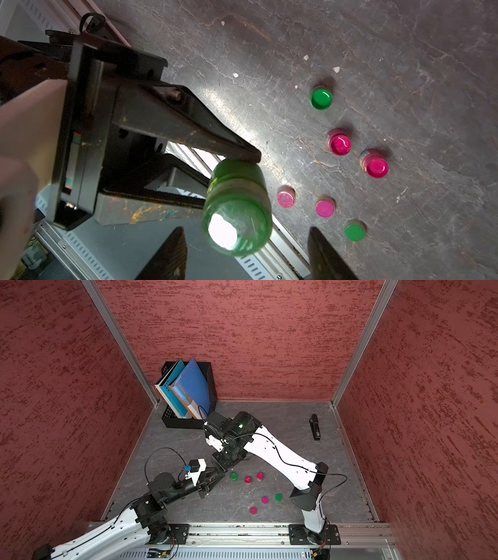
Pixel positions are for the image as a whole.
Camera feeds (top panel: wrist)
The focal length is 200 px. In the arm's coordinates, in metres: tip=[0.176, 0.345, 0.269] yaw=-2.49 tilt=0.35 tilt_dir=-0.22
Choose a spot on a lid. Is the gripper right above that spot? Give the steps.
Lid: at (286, 197)
Going straight down, the gripper lands at: (249, 241)
Offset right in the picture ≈ 0.008 m
Offset up in the picture ≈ -0.117 m (as if seen from straight overhead; perspective puts the point's pixel above the landing spot)
Picture right, in the arm's axes = (cos(yaw), sin(yaw)) = (cos(-2.49), sin(-2.49)) = (-0.795, -0.606)
Picture up, in the arm's axes = (-sin(yaw), cos(yaw)) = (0.606, -0.795)
Move = offset right × picture right + offset up × picture up = 0.008 × (-0.795, -0.606) + (-0.117) × (0.606, -0.795) = (-0.077, 0.088) m
Target = tip + move = (0.176, 0.345) + (-0.077, 0.088) = (0.099, 0.433) m
Distance to move = √((-0.077)² + 0.088²) = 0.117 m
Lined up (within 0.02 m)? 0.117 ≥ 0.02, so no
